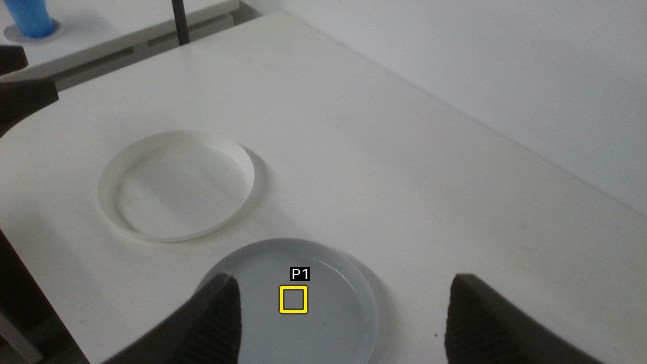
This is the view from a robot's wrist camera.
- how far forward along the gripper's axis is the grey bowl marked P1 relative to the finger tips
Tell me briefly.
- Approximately 31.4 cm.
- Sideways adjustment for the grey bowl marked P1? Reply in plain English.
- Roughly 4.0 cm to the left for the grey bowl marked P1.
